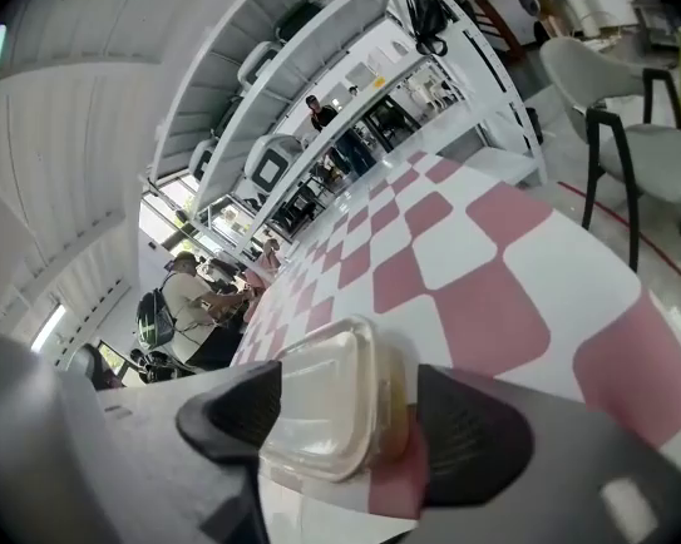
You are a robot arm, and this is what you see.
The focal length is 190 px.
How much larger is the depth of pixel (484, 152) than that of pixel (263, 107) (inches)? No need to be exact. Format: JSON

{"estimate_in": 8}

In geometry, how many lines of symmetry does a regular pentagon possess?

A regular pentagon possesses five lines of symmetry.

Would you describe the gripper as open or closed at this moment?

It is open.

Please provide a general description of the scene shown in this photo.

The photo shows a wide-angle view of a bright indoor space with a surface covered in a red and white checkered pattern in the foreground. Dark gripper fingertips are positioned around a clear plastic item near the bottom of the view. White shelving, chairs and several people, including one wearing a backpack, are visible in the background.

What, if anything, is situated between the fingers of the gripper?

A clear plastic container with a lid.

How far into the scene is the point seen at (320, 404), counting from the camera (inches)? No need to be exact. Format: JSON

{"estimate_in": 7}

Which is closer to where the photo was taken from, pixel (418, 199) or pixel (301, 216)? Format: JSON

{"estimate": "pixel (418, 199)"}

In this picture, how far from the camera is pixel (280, 176) (inches)? No need to be exact. Format: JSON

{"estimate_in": 40}

